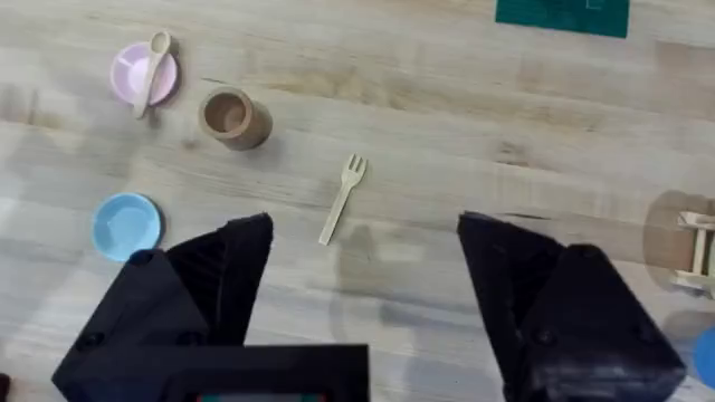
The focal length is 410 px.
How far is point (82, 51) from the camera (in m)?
0.503
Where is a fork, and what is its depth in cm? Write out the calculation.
Location: (343, 198)
Endpoints: (330, 241), (359, 155)
Apparent size = √((359 - 330)² + (241 - 155)²) = 91 px
Physical size ≈ 10.6 cm
Depth = focal length × physical size / apparent size = 410 × 10.6 / 91 = 47.8 cm
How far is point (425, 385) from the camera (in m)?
0.458
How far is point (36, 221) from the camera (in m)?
0.483
